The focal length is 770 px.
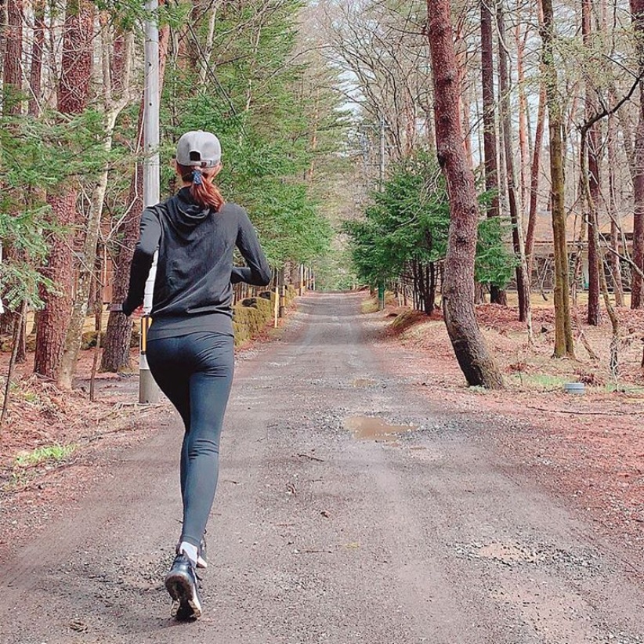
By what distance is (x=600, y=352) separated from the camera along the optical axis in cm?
2036

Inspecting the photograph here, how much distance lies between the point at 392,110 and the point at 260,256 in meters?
34.6

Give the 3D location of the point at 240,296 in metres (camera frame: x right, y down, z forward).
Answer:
(-3.83, -1.20, 36.38)

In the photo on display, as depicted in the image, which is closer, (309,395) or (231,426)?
(231,426)

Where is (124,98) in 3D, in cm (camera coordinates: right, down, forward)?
(-301, -342, 1177)

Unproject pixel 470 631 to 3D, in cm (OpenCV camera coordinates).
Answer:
(58, 121, 301)

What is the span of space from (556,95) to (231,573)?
1301cm

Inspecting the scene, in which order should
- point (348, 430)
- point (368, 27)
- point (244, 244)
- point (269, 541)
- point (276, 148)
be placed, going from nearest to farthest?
point (244, 244), point (269, 541), point (348, 430), point (276, 148), point (368, 27)

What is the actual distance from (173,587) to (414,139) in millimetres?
35707

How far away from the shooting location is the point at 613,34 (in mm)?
12203

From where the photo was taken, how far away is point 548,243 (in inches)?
1807

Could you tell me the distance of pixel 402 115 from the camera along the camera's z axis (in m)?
37.6

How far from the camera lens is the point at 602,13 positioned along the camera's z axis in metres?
18.5

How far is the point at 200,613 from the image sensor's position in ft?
10.1

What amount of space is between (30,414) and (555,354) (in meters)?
12.2

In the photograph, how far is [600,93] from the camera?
534 inches

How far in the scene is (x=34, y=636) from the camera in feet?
9.67

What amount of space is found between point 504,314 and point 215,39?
14.1 m

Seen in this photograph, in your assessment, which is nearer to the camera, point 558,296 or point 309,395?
point 309,395

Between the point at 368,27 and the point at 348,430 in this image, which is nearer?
the point at 348,430

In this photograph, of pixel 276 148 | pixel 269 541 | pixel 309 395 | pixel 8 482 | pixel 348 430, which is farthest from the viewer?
pixel 276 148

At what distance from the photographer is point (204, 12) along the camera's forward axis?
64.3 feet

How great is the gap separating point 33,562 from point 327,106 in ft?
132
